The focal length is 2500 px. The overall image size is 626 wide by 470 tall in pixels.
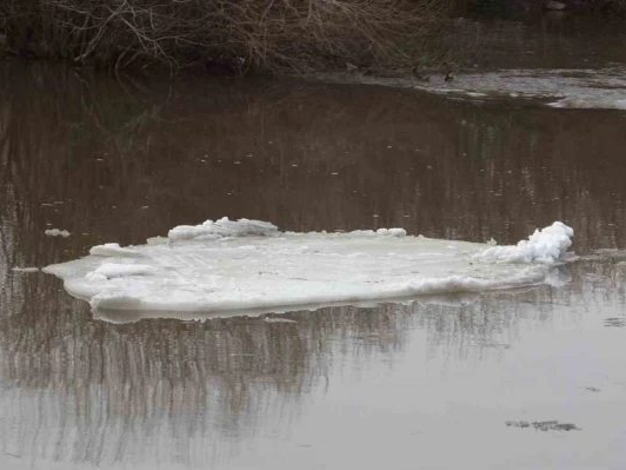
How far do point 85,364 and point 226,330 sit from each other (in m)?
1.16

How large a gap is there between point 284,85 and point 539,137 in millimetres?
6331

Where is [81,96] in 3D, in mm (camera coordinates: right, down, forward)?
(-2581, -1550, 27938)

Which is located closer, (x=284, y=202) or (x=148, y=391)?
(x=148, y=391)

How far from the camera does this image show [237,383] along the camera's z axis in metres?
11.3

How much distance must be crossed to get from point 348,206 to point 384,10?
11775 mm

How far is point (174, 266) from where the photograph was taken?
47.6ft

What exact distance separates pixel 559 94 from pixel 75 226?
1356 cm

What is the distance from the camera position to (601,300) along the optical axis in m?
14.3

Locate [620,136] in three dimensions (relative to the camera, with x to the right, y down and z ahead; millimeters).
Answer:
(3000, -964, 24407)

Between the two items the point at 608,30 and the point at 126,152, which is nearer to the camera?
the point at 126,152

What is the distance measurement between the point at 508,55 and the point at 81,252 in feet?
70.4

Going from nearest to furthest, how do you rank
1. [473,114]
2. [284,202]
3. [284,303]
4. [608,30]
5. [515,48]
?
[284,303] → [284,202] → [473,114] → [515,48] → [608,30]

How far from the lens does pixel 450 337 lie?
1292cm

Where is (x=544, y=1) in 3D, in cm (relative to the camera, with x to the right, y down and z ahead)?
(505, -509, 5468)

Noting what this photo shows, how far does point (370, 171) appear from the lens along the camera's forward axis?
821 inches

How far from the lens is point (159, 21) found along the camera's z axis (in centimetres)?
3015

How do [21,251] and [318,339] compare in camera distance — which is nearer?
[318,339]

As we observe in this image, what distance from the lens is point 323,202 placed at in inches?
732

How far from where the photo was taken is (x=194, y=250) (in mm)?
15294

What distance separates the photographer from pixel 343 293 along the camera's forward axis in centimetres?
1381

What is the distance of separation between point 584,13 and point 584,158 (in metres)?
30.9

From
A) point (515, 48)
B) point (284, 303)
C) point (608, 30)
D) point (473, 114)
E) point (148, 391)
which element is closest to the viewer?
point (148, 391)
